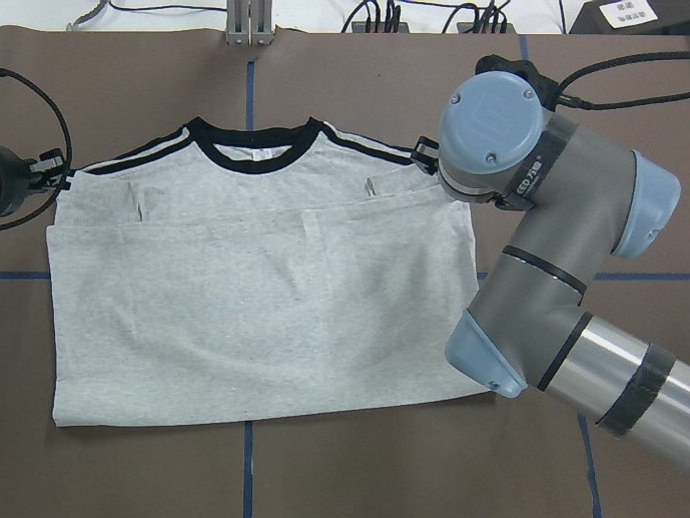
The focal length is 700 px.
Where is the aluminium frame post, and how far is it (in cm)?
(247, 22), 99.2 cm
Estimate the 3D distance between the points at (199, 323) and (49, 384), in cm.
19.5
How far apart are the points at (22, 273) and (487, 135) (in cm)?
60.3
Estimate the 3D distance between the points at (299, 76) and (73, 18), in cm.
44.0
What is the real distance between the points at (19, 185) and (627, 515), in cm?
75.0
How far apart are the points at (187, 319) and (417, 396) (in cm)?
29.4
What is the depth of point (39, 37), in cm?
102.8
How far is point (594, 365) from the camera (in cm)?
54.7
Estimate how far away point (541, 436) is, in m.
0.827
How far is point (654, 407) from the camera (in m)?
0.531
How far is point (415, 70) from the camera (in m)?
1.020
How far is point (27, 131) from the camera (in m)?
0.974
